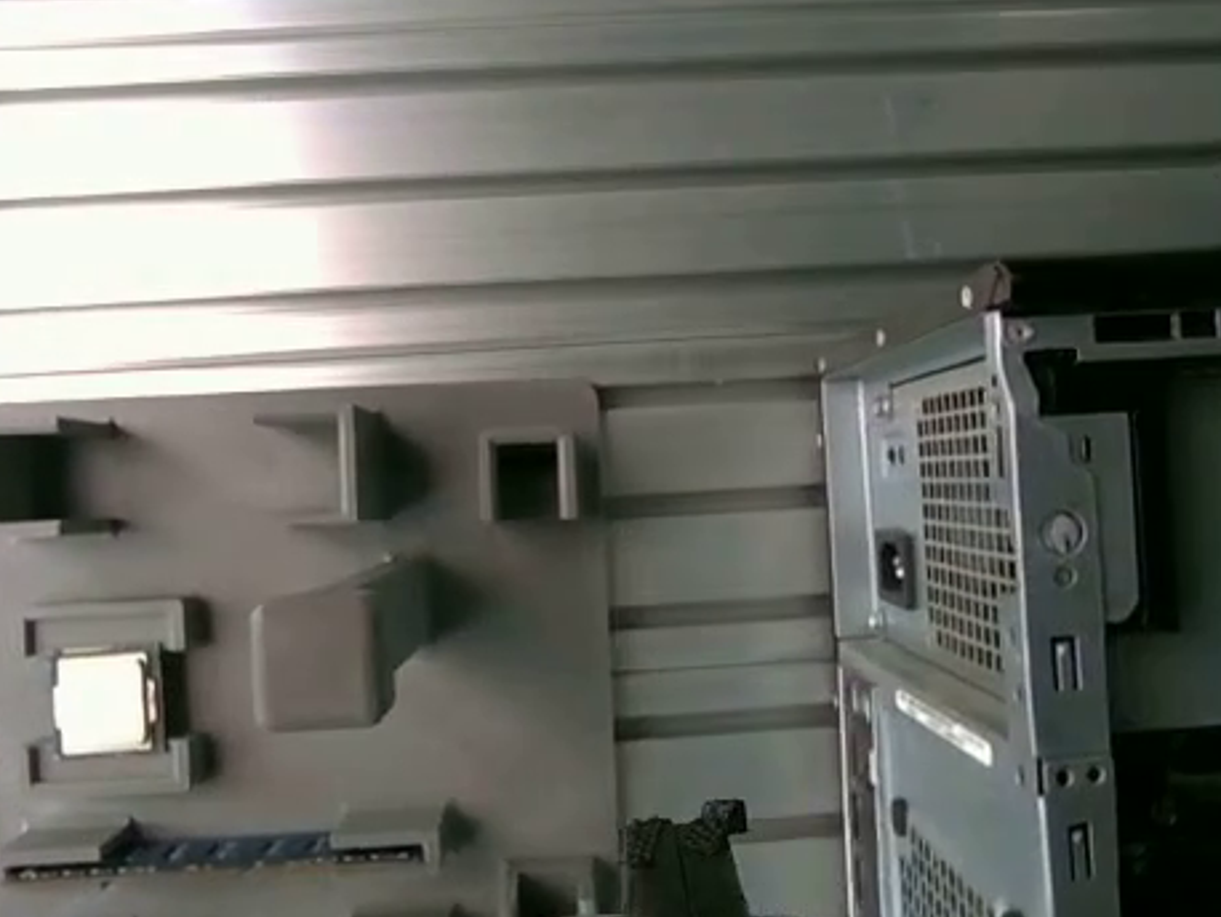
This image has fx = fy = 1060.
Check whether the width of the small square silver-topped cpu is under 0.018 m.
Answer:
no
